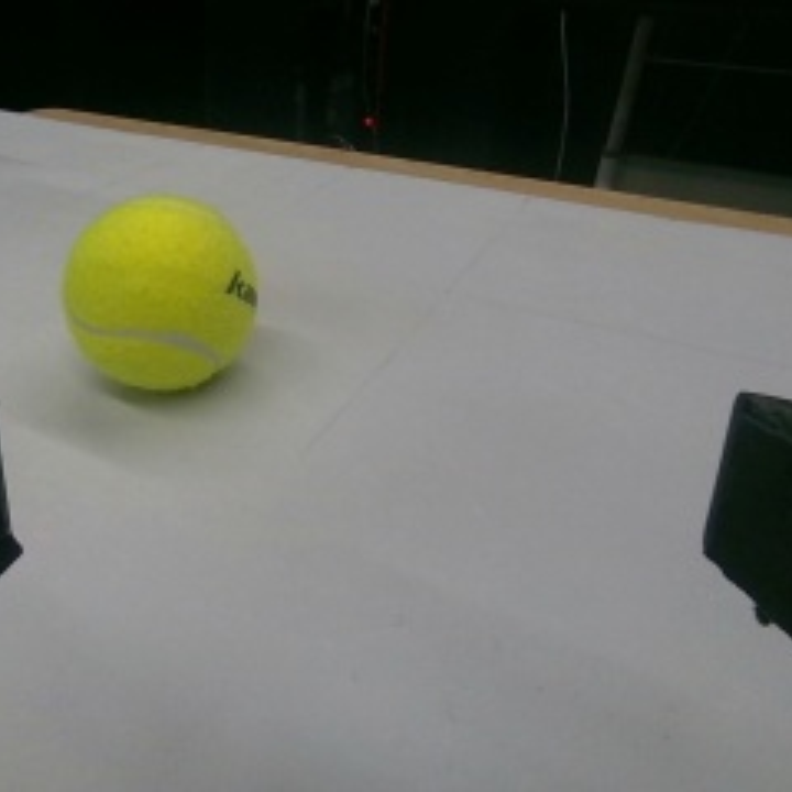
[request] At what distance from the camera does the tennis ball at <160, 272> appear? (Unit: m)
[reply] 0.217
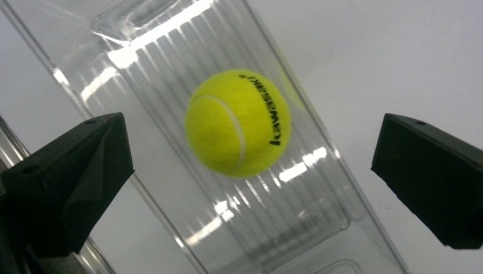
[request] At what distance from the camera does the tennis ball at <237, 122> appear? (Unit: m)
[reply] 0.128
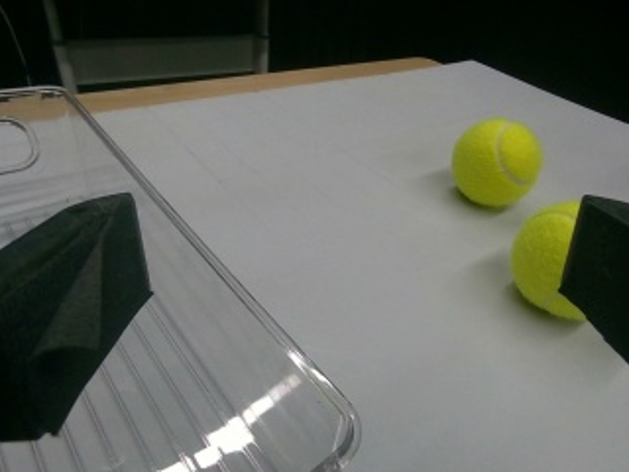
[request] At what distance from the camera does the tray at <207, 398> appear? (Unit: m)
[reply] 0.183
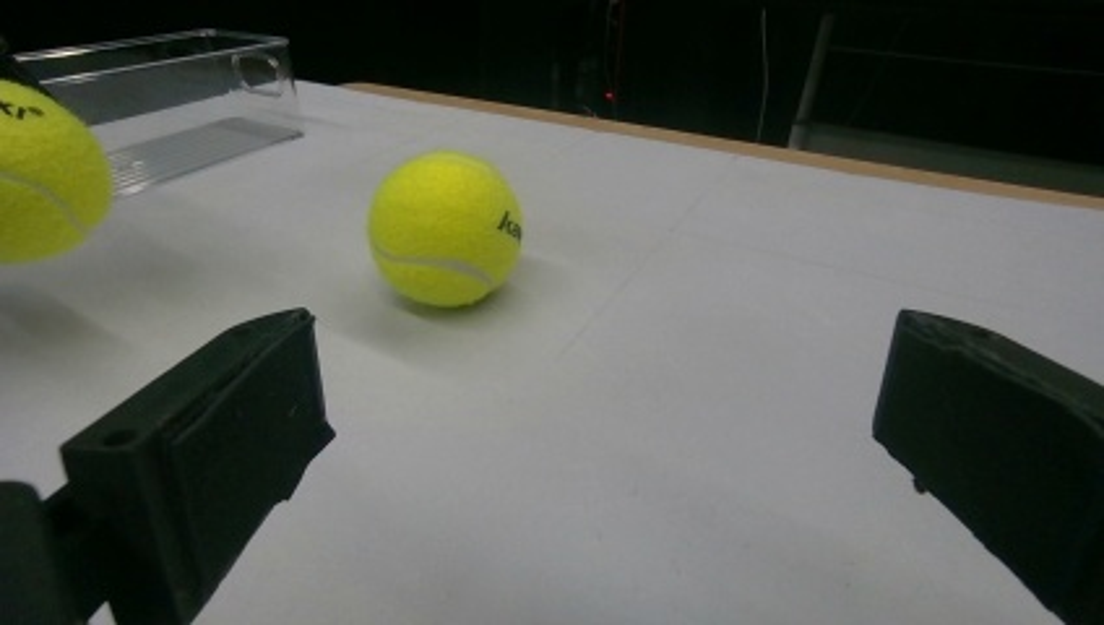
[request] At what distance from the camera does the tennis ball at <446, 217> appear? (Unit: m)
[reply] 0.214
